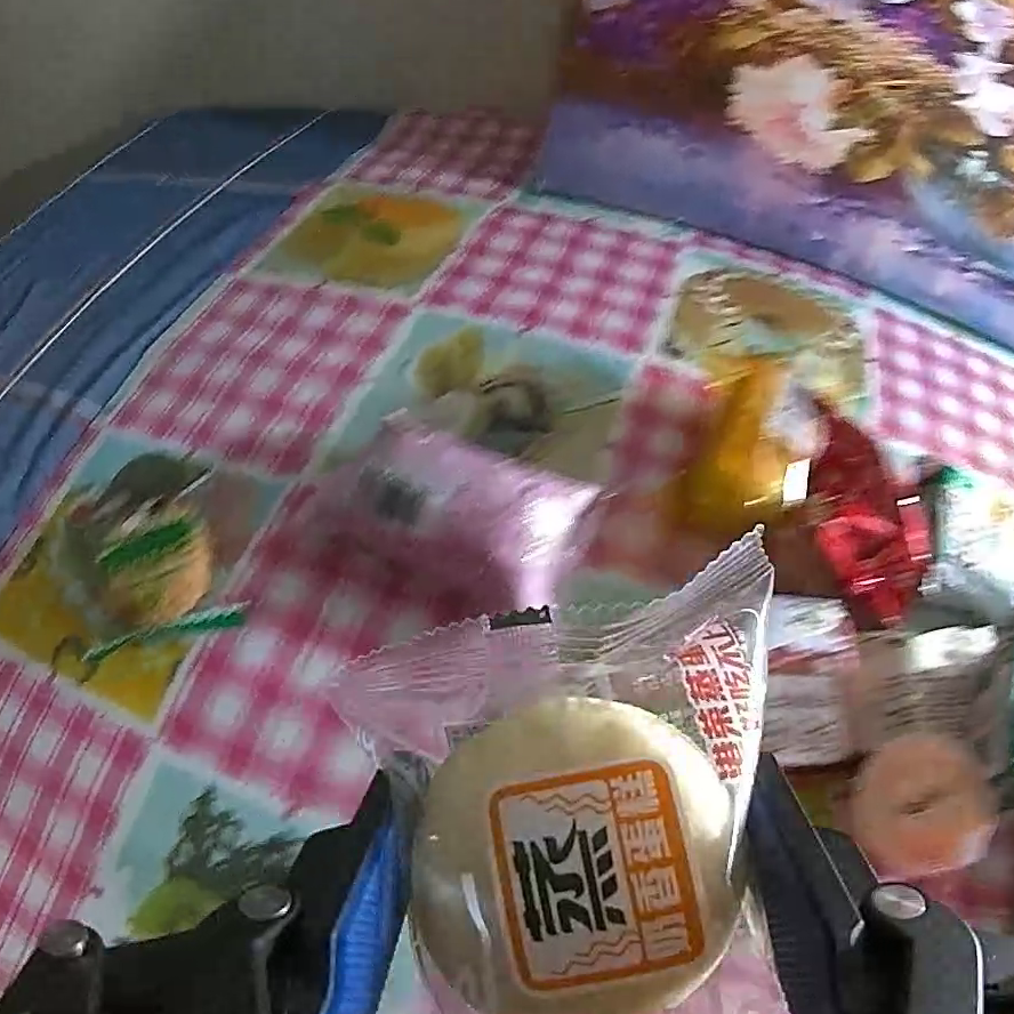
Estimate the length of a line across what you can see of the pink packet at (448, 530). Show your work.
Actual span ≈ 5.2 cm
Edge pixels: (432, 579), (477, 446)
Apparent span = √((477 − 432)² + (579 − 446)²) = 140 px
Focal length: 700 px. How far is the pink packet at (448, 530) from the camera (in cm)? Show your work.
Distance = focal length × actual span ÷ apparent span = 700 × 5.2 ÷ 140 = 26.0 cm
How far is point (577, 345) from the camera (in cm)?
34.0
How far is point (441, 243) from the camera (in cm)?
38.0
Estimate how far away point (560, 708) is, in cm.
9.9
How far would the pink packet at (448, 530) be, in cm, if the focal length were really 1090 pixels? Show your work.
Distance = focal length × actual span ÷ apparent span = 1090 × 5.2 ÷ 140 = 40.5 cm
